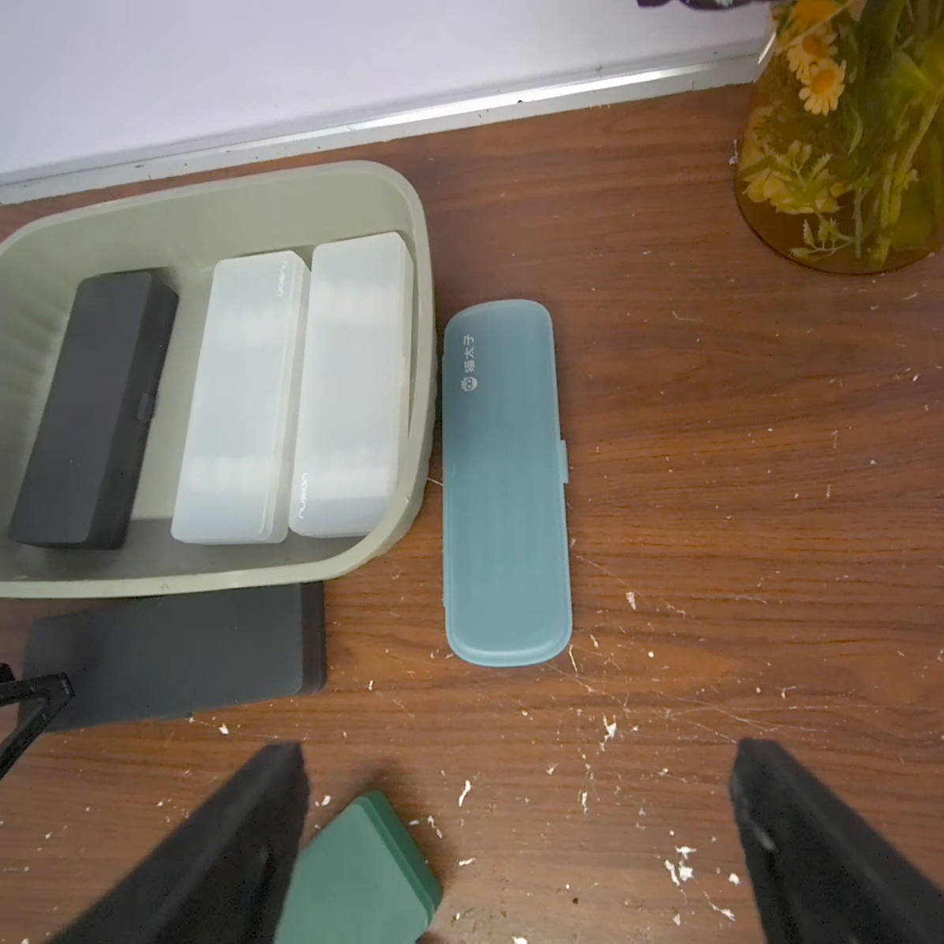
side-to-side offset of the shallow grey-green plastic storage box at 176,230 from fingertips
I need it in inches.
The horizontal offset in the image from the tool tip to the shallow grey-green plastic storage box at 176,230 is 9.3in to the left.
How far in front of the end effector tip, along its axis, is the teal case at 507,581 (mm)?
The teal case at 507,581 lies ahead of the gripper tips, along the gripper axis, by 190mm.
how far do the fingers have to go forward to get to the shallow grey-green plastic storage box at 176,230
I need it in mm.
For the fingertips to be even with the shallow grey-green plastic storage box at 176,230, the arm must advance 360mm.
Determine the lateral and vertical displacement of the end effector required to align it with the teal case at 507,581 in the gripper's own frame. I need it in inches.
In the tool frame, pointing the fingers straight at the teal case at 507,581 calls for a shift of 0.3in to the right and 4.1in down.
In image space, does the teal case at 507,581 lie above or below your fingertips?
The teal case at 507,581 appears above the fingertips in the picture.
